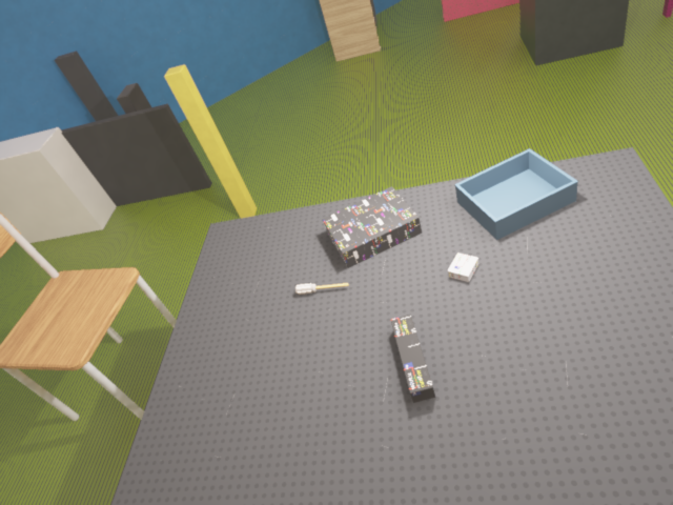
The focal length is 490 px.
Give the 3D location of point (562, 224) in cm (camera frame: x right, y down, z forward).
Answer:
(54.2, -6.7, 118.2)

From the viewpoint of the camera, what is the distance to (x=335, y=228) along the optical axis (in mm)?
1309

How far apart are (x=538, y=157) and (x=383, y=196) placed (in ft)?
1.362

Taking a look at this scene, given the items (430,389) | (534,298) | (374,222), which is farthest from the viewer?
(374,222)

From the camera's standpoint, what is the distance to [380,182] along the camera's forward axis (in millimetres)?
2607

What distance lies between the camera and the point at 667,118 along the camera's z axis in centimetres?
234.7

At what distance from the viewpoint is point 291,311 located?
4.009 feet

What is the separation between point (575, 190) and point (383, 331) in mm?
587

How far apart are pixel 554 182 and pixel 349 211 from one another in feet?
1.753

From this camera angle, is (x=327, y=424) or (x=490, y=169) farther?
(x=490, y=169)

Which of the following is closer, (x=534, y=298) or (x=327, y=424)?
(x=327, y=424)

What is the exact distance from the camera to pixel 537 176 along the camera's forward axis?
1320 millimetres

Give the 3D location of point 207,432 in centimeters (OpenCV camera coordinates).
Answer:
(-27.3, 38.3, 104.5)

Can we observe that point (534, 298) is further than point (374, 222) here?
No

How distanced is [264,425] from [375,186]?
1758 mm

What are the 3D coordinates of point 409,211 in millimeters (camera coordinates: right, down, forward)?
(189, -105, 1277)

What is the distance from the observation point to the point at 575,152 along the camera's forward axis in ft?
7.730

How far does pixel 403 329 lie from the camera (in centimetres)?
104.6

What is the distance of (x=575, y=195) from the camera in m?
1.209

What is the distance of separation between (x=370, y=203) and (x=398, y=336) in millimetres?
437

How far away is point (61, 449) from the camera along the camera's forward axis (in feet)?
6.394

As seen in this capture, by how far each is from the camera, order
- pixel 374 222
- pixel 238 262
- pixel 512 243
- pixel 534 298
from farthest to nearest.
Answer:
pixel 238 262
pixel 374 222
pixel 512 243
pixel 534 298

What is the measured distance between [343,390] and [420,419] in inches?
6.78
